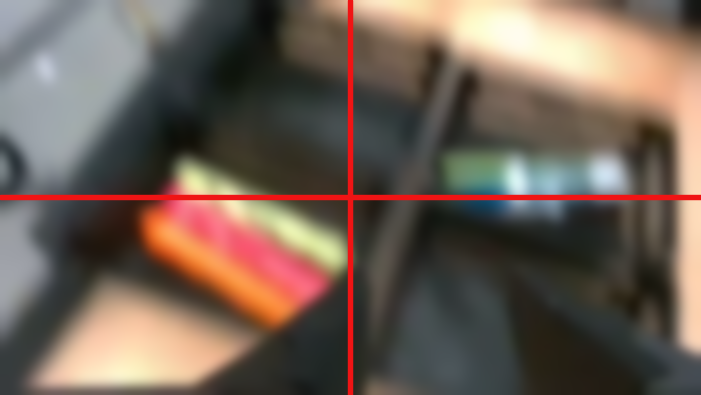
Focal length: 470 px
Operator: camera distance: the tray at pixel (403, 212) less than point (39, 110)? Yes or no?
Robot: Yes
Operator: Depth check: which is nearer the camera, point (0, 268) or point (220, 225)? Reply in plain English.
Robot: Point (220, 225) is closest.
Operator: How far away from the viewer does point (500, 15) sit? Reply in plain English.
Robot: Approximately 41.8 cm.
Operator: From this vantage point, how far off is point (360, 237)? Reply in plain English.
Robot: I'd say 29.0 cm.
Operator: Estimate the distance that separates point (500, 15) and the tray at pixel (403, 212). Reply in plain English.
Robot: Looks like 26.4 cm.
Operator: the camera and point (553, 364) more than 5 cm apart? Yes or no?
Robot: Yes
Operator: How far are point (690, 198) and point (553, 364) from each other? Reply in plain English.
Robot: About 32.9 cm.
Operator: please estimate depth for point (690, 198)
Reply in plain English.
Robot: Around 32.4 cm.
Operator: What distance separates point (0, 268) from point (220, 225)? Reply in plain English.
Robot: approx 116.1 cm
